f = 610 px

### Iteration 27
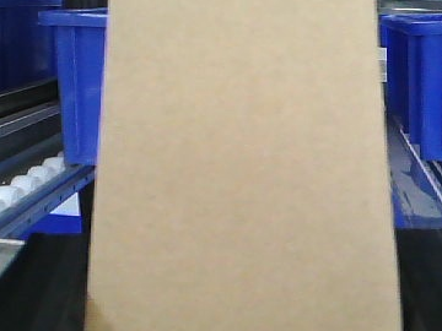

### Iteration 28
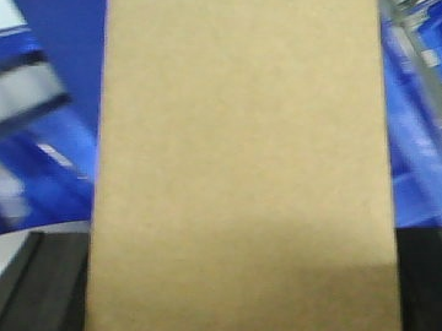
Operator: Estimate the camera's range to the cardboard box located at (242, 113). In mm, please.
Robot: Roughly 96 mm.
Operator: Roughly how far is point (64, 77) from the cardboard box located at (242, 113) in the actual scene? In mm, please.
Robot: Roughly 267 mm.
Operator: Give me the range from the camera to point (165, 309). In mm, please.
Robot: Roughly 94 mm.
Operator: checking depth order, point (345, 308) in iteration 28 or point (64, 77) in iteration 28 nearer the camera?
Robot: Point (345, 308) in iteration 28.
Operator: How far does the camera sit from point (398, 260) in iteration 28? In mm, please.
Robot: Roughly 96 mm.
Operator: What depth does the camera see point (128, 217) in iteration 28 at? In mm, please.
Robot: Roughly 96 mm.
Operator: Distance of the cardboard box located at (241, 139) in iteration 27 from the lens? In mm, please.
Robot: Roughly 92 mm.
